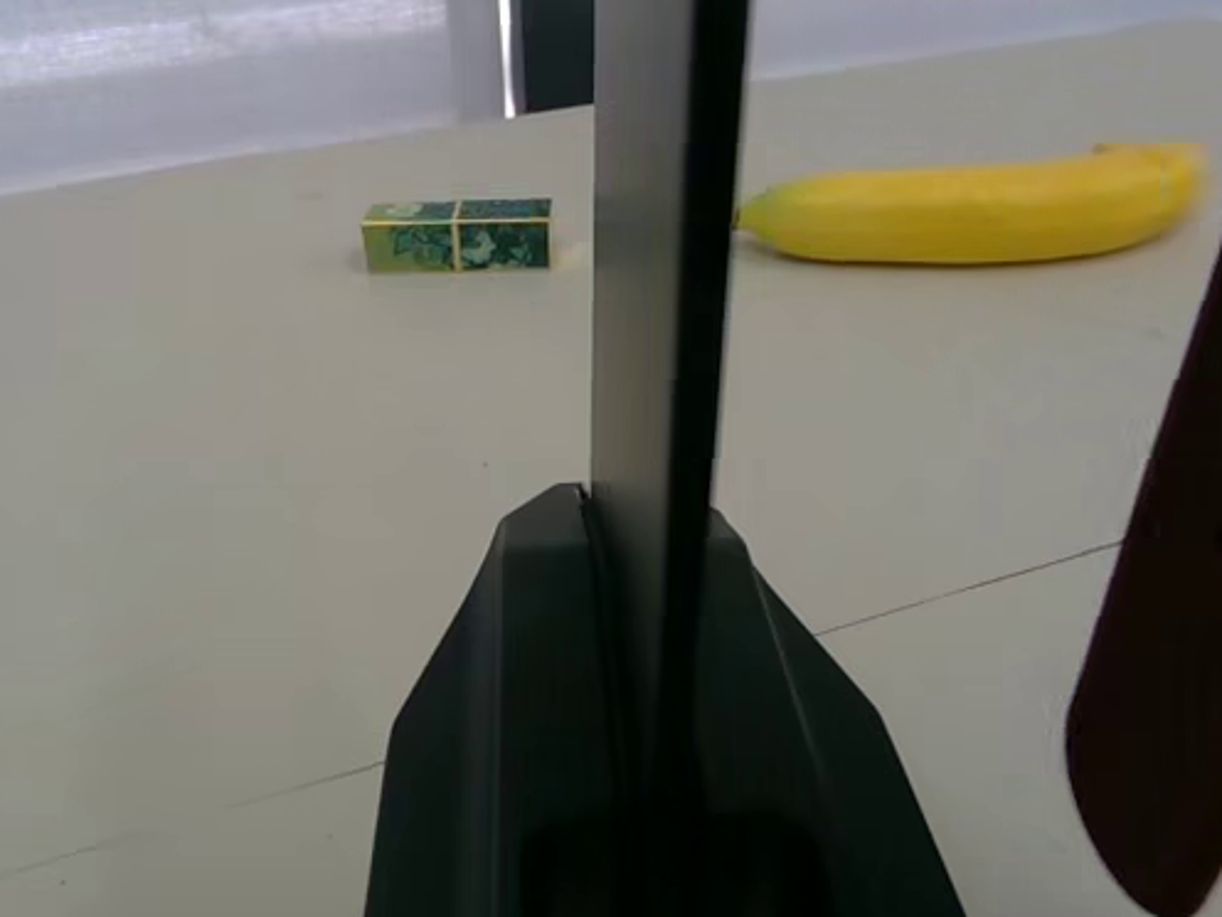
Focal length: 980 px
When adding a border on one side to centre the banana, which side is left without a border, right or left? left
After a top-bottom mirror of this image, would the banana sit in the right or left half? right
